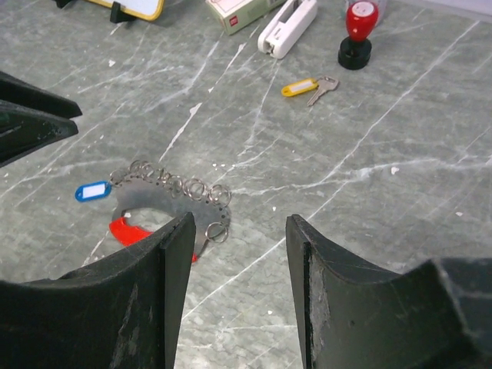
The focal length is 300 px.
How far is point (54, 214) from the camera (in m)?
0.382
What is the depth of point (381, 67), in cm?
39.1
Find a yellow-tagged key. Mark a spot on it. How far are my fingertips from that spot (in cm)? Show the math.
Where the fingertips would meet: pixel (245, 216), depth ≈ 14.9 cm
Yellow-tagged key: pixel (303, 86), depth ≈ 39.1 cm
Ahead = object depth - fingertip depth = 39.1 - 14.9 = 24.2 cm
Right of the fingertips ≈ 7.0 cm
Down from the fingertips ≈ -14.1 cm
Straight-line distance = √(ahead² + right² + down²) = √(24.2² + 7.0² + (-14.1)²) = 28.9 cm
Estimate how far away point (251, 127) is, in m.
0.386
